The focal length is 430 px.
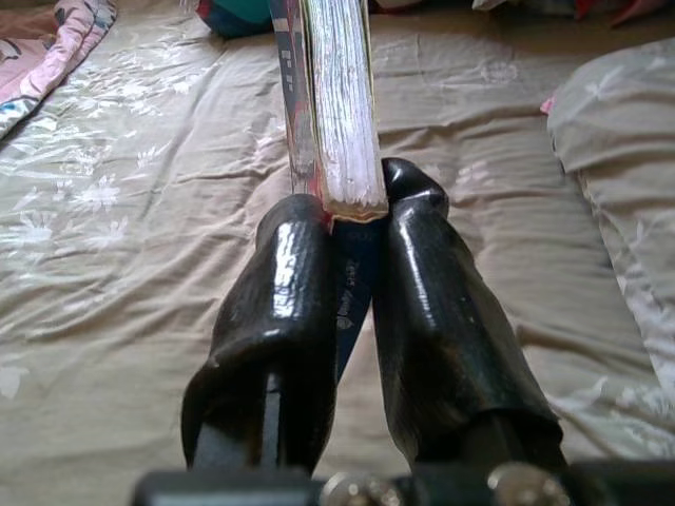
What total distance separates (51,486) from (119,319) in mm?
164

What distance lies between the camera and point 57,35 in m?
0.967

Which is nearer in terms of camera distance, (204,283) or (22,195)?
(204,283)

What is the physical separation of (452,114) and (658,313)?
0.419 meters

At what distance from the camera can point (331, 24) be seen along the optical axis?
8.9 cm

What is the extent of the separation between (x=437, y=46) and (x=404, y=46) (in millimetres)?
63

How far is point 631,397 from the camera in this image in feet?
1.080

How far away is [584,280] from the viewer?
16.55 inches

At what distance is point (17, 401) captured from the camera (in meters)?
0.409

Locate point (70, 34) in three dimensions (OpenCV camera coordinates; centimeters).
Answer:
(-61.1, -50.1, 97.0)

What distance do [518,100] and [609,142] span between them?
0.247 metres

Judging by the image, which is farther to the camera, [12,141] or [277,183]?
[12,141]

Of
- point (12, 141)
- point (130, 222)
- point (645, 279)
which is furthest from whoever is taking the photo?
point (12, 141)

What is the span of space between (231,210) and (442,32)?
587 mm

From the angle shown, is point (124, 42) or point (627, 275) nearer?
point (627, 275)

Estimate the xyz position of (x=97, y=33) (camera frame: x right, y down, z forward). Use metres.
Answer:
(-0.598, -0.549, 1.059)

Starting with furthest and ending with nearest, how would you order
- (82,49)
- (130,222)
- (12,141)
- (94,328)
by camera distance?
(82,49), (12,141), (130,222), (94,328)

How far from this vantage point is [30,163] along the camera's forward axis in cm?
71.8

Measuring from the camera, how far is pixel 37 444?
377 millimetres

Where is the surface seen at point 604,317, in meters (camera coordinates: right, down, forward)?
(0.252, 0.063, 0.387)

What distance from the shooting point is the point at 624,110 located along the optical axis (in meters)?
0.439

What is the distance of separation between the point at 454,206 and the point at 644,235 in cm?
20.6

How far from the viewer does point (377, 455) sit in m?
0.331
